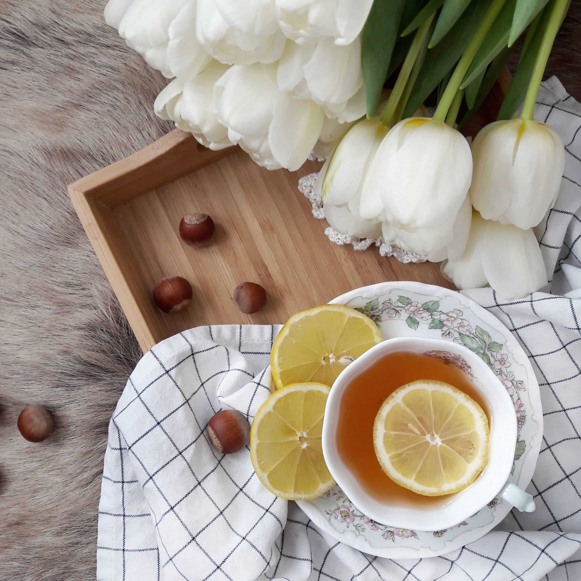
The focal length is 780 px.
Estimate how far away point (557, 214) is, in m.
0.42
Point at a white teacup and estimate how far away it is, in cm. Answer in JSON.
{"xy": [460, 499], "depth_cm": 40.3}
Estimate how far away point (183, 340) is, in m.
0.43
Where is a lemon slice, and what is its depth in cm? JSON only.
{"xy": [431, 438], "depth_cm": 40.9}
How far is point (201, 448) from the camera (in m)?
0.43
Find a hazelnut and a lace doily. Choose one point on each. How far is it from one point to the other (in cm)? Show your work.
Hazelnut: at (229, 431), depth ≈ 42.4 cm
Lace doily: at (345, 237), depth ≈ 44.4 cm
Difference across the image ≈ 12.4 cm
Depth difference = 44.4 - 42.4 = 2.0 cm
Straight-line distance = √(difference across the image² + depth difference²) = √(12.4² + 2.0²) = 12.6 cm
